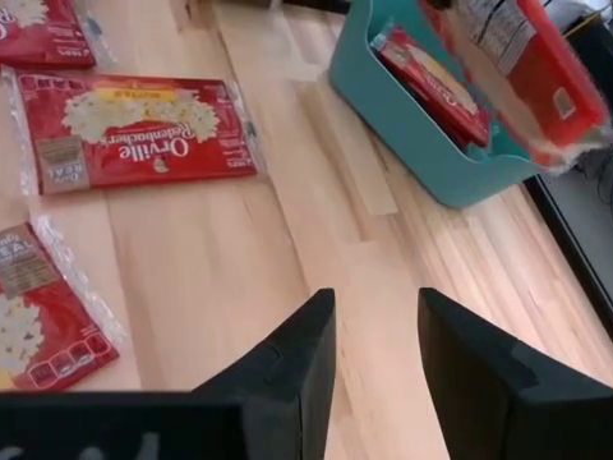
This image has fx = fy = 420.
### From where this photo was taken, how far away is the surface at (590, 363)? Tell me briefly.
0.452 m or so.

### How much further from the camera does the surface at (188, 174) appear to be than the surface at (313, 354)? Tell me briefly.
The gap is 0.273 m.

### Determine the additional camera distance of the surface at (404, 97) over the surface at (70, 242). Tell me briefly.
Something like 0.120 m.

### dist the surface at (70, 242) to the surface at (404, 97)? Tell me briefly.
Estimated: 0.320 m.

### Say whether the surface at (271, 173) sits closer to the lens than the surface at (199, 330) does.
No

